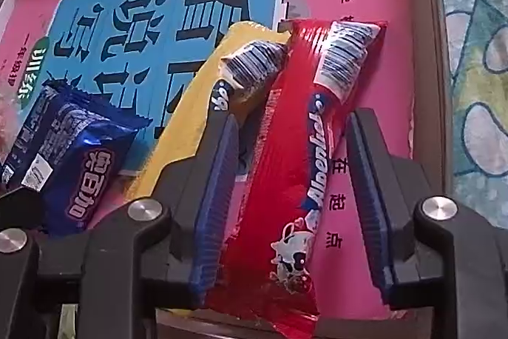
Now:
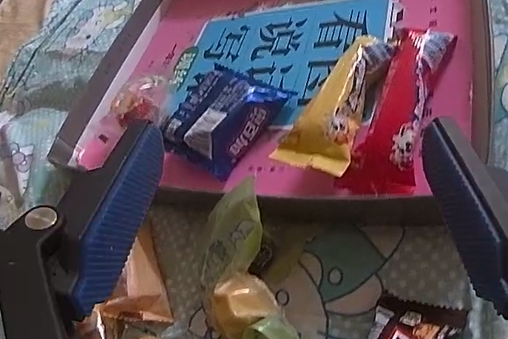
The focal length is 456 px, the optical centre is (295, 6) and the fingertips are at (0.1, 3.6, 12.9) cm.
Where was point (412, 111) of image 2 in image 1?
[305, 191]
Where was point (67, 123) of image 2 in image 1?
out of view
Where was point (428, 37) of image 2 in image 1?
[339, 26]
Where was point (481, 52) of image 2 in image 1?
[426, 46]
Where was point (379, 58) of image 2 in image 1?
[255, 75]
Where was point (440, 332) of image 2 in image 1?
out of view
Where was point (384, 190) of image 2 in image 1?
[270, 317]
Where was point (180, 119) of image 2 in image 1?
[12, 165]
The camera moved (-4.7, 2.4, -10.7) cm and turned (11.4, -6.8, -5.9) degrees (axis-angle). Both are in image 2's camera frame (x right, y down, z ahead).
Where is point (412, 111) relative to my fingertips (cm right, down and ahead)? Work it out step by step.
Same point in image 1: (305, 191)
Lens distortion: noticeable, but triangulation still works here
Corrected for the turn = (305, 191) rotated by (-11.4, 6.8, 5.9) degrees = (337, 313)
Shift in y = 313 - 111 = 202 px
Pixels from centre = 313 - 6 = 307 px
Depth = (focal length · move down - pixels from centre · move ahead) / shift = (456 · 2.4 - 307 · (-10.7)) / 202 = (1094.4 - (-3284.9)) / 202 = 4379.3 / 202 = 21.7 cm
Right of the camera ≈ 5.8 cm
Down from the camera ≈ 5.2 cm
From the fingertips = (right, down, depth) - fingertips = (5.8, 5.2, 21.7) - (0.1, 3.6, 12.9) = (5.7, 1.6, 8.8) cm
Between the fingers? no
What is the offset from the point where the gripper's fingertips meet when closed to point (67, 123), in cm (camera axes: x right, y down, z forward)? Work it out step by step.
Same point in image 1: out of view, so can't triangulate
Depth by eye ≈ 31.9 cm
Right of the camera ≈ -18.0 cm
Down from the camera ≈ 9.2 cm
From the fingertips = (right, down, depth) - fingertips = (-18.0, 9.2, 31.9) - (0.1, 3.6, 12.9) = (-18.1, 5.6, 19.0) cm
Between the fingers? no
